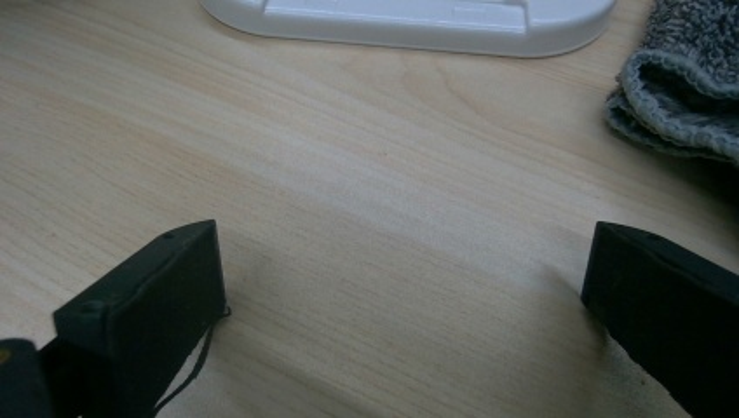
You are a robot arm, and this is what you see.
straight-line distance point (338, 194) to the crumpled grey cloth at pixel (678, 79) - 9.8 centimeters
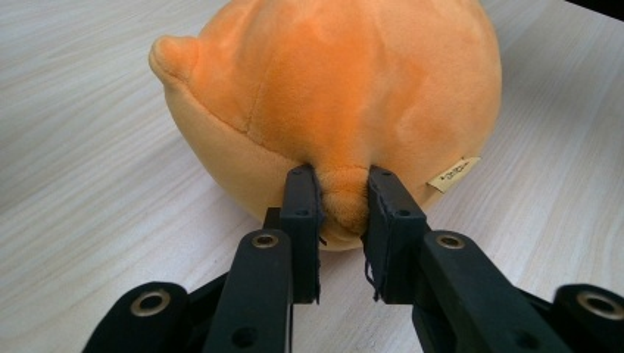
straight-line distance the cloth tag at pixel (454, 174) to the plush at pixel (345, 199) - 4.4 centimeters
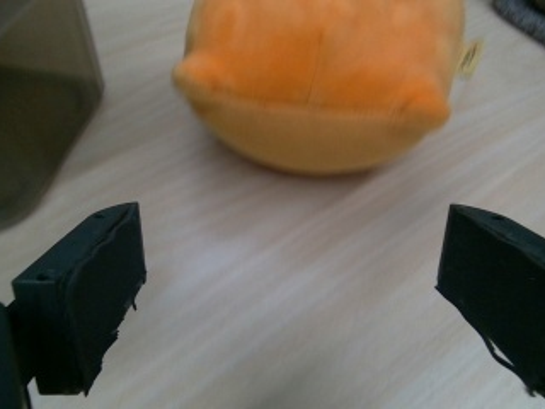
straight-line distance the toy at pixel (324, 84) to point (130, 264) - 10.3 centimeters
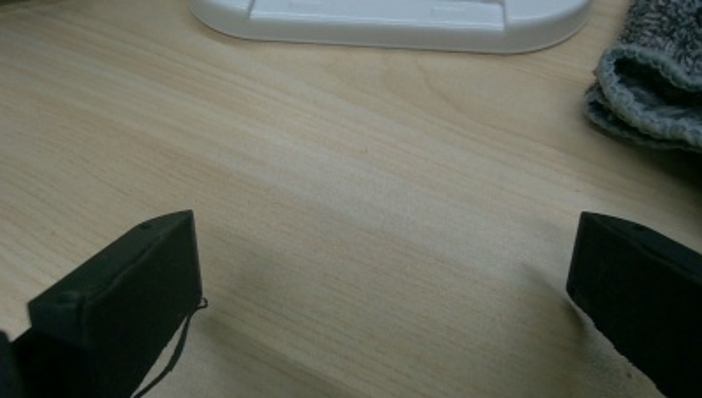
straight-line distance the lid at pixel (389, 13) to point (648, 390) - 13.5 centimeters
